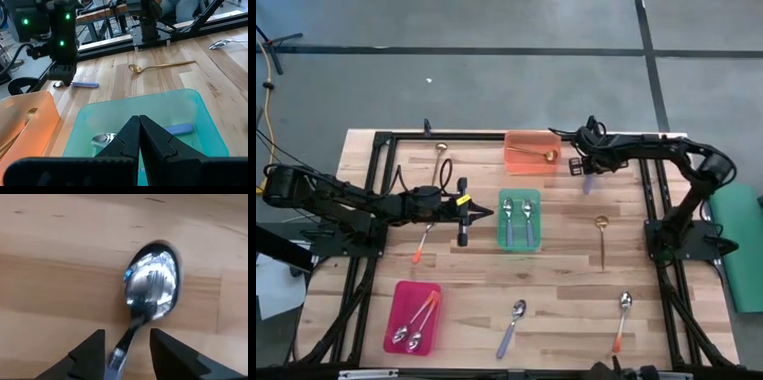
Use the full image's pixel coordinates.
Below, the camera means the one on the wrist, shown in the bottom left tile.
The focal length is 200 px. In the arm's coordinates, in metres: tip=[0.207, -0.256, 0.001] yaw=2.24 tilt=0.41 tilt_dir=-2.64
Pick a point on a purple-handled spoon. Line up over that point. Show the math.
Purple-handled spoon: pixel (151, 285)
Going straight down, the gripper lands at: (126, 335)
Error right in the picture: about 0.014 m
Error up in the picture: about 0.029 m
Picture right, in the arm's axes = (cos(yaw), sin(yaw)) = (cos(2.24), sin(2.24)) = (-0.620, 0.784)
Picture up, in the arm's axes = (-sin(yaw), cos(yaw)) = (-0.784, -0.620)
Move = error right * picture right + error up * picture up = 0.014 * (-0.620, 0.784) + 0.029 * (-0.784, -0.620) = (-0.031, -0.007) m
Target = tip + move = (0.207, -0.256) + (-0.031, -0.007) = (0.176, -0.263) m
Distance to move = sqrt((-0.031)^2 + (-0.007)^2) = 0.032 m
Already lined up (within 0.02 m)? 0.032 >= 0.02, so no
